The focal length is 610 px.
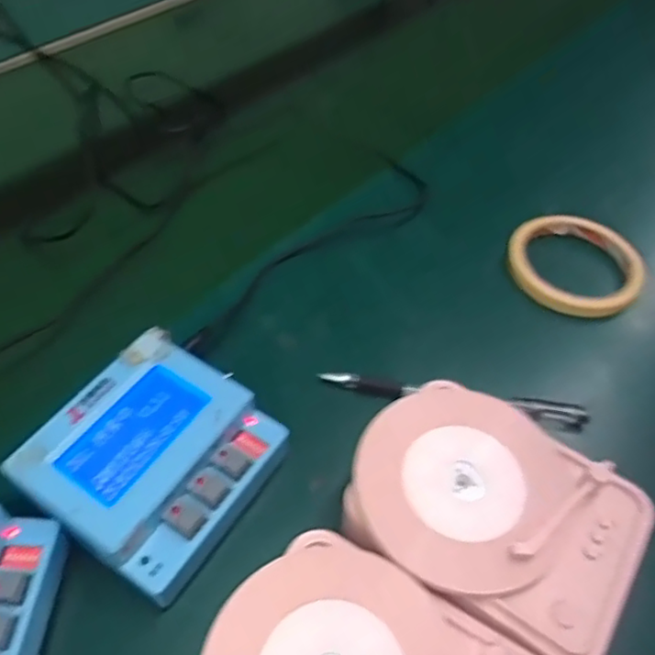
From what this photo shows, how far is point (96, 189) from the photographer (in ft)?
1.634

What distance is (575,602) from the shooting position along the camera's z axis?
10.48 inches

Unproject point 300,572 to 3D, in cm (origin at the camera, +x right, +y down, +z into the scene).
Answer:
(-1.2, 10.7, 26.8)

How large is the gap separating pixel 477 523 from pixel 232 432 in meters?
0.133

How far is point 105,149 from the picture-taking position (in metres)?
0.498

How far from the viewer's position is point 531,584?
0.269m

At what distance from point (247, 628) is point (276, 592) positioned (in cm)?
1.9

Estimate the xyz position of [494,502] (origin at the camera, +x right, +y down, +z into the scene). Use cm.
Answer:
(7.8, 8.2, 29.0)

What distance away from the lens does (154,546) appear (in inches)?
11.37

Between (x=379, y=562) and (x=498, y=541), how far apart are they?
5.5 centimetres

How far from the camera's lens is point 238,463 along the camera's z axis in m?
0.314

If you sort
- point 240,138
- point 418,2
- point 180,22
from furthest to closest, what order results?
point 418,2 → point 180,22 → point 240,138

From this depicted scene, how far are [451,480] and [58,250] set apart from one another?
14.12 inches

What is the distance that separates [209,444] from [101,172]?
11.63 inches

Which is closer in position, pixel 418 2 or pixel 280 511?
pixel 280 511

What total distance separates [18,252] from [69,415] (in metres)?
0.226

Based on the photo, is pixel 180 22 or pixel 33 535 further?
pixel 180 22

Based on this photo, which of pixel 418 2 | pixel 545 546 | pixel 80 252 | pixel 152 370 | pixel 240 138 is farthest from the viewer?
pixel 418 2

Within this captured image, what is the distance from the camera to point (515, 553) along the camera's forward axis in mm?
269

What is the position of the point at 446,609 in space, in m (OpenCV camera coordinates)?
(0.050, 0.120, 0.262)

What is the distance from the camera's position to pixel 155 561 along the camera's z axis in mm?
285

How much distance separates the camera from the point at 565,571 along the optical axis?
0.274 metres

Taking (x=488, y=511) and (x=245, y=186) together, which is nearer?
(x=488, y=511)
